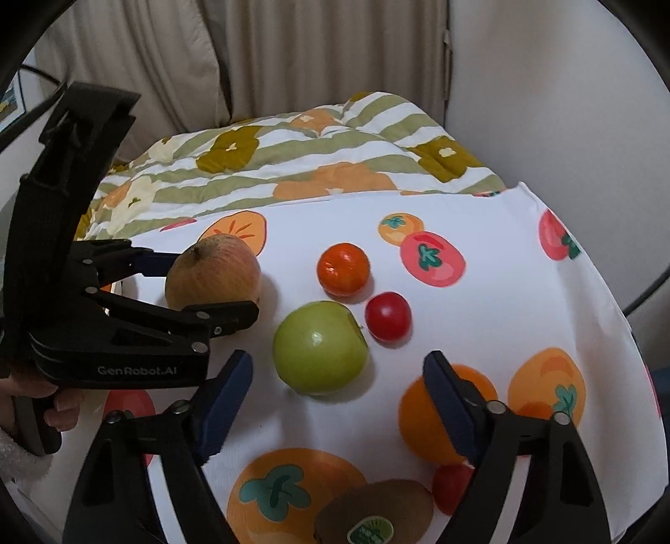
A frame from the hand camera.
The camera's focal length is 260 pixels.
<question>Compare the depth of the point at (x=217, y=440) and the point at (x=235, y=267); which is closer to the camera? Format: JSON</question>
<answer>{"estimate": "point at (x=217, y=440)"}</answer>
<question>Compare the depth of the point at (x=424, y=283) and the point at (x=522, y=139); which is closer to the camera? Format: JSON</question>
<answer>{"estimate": "point at (x=424, y=283)"}</answer>
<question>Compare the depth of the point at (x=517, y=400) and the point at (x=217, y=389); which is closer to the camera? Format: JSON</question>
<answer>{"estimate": "point at (x=217, y=389)"}</answer>
